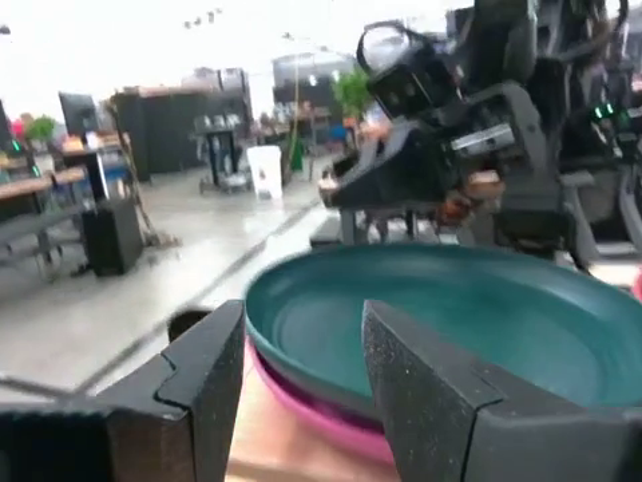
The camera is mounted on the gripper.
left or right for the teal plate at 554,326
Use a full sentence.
The lateral correction needed for the teal plate at 554,326 is to the right.
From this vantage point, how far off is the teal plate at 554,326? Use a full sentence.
In this image, the depth of the teal plate at 554,326 is roughly 215 mm.
